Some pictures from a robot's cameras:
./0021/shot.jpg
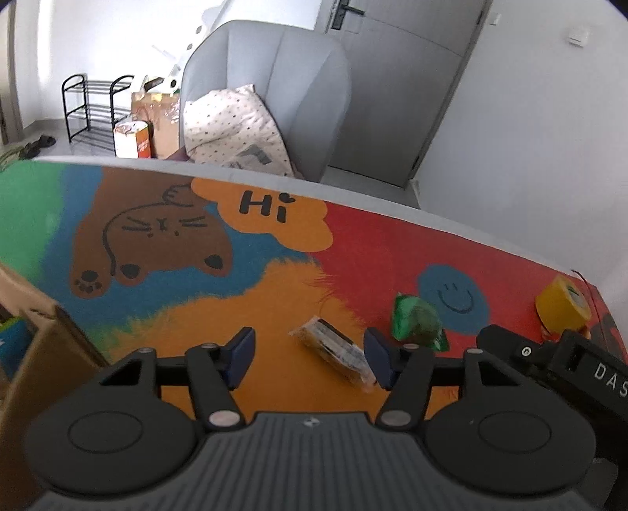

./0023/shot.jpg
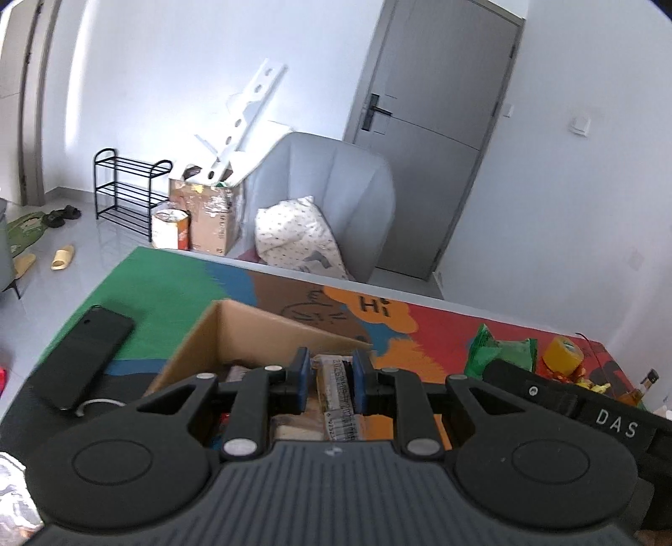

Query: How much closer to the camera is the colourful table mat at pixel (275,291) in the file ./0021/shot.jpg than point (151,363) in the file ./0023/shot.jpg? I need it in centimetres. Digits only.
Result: 7.7
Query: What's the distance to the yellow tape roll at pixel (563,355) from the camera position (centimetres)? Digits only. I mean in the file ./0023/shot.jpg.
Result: 46.3
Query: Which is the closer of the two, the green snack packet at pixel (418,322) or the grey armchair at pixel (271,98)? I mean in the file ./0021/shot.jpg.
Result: green snack packet
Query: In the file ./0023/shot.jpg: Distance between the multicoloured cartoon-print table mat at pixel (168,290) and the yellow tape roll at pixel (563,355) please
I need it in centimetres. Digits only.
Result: 69.6
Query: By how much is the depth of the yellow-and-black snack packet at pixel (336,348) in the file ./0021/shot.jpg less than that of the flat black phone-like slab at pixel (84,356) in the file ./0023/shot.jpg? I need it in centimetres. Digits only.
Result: 7.7
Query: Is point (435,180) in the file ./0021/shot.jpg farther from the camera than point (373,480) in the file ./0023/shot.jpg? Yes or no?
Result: yes
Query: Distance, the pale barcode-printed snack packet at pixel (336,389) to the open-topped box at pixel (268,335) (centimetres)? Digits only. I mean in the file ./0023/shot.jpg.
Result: 17.0
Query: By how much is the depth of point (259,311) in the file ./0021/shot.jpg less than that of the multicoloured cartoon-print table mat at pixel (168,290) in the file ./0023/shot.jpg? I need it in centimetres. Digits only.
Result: 20.4
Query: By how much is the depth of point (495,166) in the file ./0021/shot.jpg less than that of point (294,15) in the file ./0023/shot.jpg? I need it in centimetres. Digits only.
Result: 32.0
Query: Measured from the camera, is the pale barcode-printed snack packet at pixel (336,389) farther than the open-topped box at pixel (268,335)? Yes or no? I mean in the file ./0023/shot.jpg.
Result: no
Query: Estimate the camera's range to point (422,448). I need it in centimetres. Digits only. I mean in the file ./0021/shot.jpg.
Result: 4.8
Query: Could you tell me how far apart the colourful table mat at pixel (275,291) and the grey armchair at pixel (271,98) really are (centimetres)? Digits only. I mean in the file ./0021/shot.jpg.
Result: 72.1
